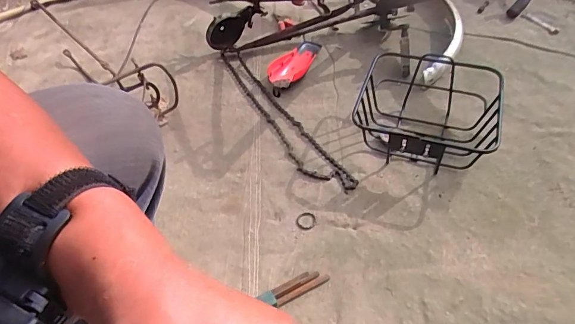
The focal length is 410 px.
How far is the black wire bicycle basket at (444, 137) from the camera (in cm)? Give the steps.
Endpoints: (351, 113), (503, 113)
True span: about 30.4 cm
Apparent span = 503 - 351 = 152 px
Depth = focal length * true span / apparent span = 410 * 30.4 / 152 = 82.0 cm
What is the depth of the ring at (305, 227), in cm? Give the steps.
Endpoints: (295, 222), (316, 221)
True span: about 4.1 cm
Apparent span = sqrt((316 - 295)^2 + (222 - 221)^2) = 21 px
Depth = focal length * true span / apparent span = 410 * 4.1 / 21 = 80.0 cm
